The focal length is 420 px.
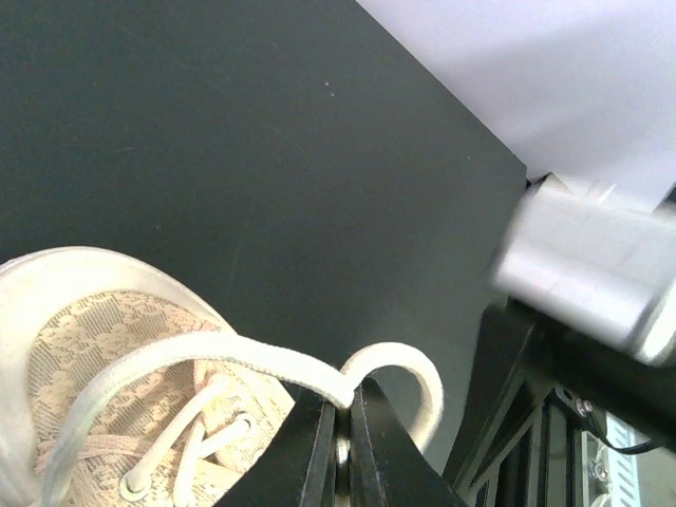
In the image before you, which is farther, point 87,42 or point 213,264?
point 87,42

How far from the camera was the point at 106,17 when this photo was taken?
28.7cm

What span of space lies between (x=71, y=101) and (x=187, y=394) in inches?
7.45

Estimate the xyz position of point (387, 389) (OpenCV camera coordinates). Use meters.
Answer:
(0.030, 0.084, 0.263)

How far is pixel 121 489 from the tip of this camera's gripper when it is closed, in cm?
8.2

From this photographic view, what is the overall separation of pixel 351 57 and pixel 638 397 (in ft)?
1.431

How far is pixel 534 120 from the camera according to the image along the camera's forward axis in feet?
1.960

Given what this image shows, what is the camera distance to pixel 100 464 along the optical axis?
0.410 feet

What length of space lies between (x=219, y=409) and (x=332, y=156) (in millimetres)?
247

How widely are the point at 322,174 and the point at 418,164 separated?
13.8 cm

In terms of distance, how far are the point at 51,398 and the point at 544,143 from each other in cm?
65.9

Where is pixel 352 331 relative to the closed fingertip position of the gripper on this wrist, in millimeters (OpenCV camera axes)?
(8, 15, 175)

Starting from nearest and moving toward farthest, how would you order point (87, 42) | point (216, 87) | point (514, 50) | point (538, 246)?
point (538, 246) → point (87, 42) → point (216, 87) → point (514, 50)

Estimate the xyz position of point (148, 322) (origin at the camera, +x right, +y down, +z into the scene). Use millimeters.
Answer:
(-73, 25, 158)

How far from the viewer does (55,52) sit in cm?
25.0

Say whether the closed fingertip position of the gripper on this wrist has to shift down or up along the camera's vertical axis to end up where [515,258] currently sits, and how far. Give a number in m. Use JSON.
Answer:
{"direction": "up", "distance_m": 0.033}

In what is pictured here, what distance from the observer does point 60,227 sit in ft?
0.661

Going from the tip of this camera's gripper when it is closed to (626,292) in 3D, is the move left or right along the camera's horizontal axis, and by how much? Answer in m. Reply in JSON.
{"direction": "right", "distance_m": 0.058}

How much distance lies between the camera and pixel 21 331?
0.424ft

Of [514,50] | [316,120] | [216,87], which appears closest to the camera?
[216,87]

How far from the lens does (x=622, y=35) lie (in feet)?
1.644

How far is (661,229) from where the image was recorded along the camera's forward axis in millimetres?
82

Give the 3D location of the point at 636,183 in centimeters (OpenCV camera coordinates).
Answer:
(43.2, -10.7, 59.6)

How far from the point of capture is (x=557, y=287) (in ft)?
0.308

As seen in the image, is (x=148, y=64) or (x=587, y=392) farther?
(x=148, y=64)

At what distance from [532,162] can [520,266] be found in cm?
60.9
